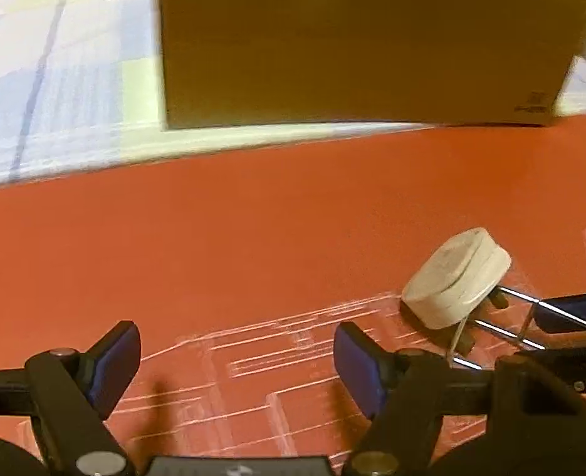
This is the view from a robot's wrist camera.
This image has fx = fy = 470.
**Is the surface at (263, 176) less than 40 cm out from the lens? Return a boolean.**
True

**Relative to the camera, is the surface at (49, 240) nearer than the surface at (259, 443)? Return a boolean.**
False

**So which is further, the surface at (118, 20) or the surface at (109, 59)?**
surface at (118, 20)

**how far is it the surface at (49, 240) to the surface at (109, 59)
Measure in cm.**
20.7

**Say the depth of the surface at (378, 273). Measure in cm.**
24.7

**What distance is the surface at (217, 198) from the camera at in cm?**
27.2

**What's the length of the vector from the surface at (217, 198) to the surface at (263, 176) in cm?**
3.5

